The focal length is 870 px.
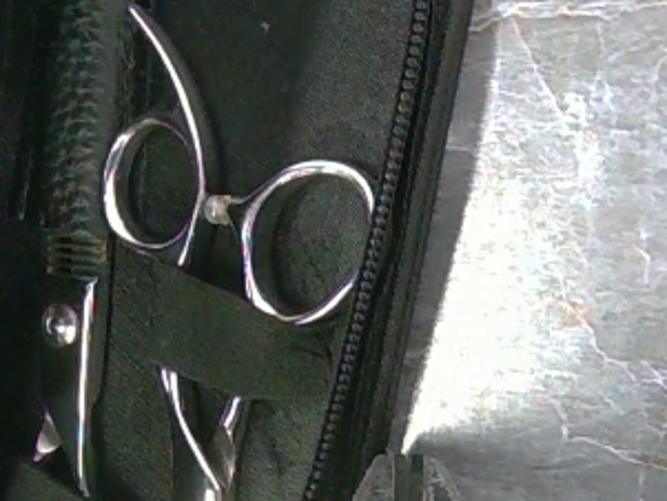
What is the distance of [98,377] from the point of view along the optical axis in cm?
16.3

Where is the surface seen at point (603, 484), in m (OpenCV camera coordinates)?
(0.044, 0.038, 0.135)

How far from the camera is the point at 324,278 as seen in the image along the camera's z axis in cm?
15.0

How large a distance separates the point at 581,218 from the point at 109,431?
9.4cm

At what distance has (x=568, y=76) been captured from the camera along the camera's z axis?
138mm

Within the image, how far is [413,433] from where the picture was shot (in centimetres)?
15.0

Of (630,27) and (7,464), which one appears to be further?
(7,464)

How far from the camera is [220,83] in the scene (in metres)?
0.158

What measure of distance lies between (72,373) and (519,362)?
3.23 inches

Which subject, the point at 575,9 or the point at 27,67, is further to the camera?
the point at 27,67

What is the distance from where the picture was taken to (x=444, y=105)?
144 mm

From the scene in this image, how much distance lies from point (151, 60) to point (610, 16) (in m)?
0.079

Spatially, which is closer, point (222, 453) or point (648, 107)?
point (648, 107)

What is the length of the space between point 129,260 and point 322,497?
0.055m

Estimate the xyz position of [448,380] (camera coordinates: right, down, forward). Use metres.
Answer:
(0.020, 0.022, 0.147)

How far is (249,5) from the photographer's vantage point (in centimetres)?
15.6

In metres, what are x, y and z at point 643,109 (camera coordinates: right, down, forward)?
(0.048, -0.022, 0.133)

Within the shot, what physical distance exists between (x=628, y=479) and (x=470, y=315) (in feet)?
0.123

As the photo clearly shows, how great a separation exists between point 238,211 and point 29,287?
0.146ft

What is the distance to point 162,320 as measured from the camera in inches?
6.18

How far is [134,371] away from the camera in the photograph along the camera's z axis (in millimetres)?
161
